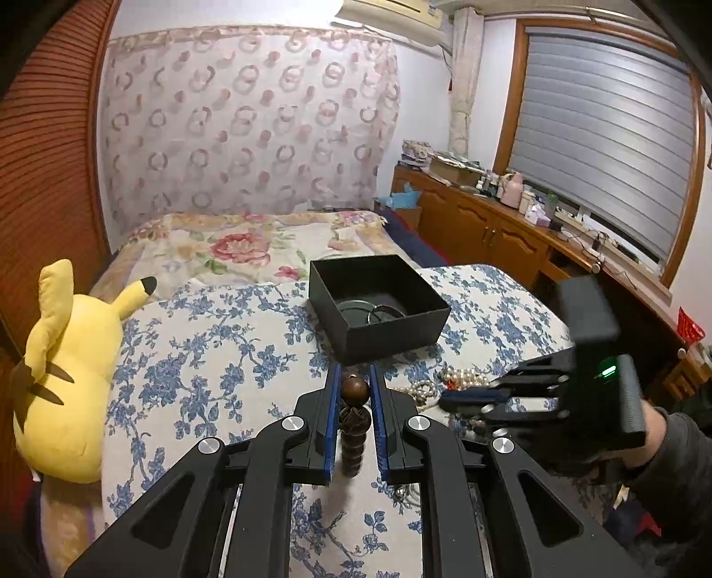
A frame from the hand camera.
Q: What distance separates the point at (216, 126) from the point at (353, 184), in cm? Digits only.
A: 120.2
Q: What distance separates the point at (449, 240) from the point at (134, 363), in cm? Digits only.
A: 186.1
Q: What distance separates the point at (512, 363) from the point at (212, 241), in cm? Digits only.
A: 118.5
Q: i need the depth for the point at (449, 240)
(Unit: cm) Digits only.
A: 178.2
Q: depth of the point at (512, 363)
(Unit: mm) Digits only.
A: 316
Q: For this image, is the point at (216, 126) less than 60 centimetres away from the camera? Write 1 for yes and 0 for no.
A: 0
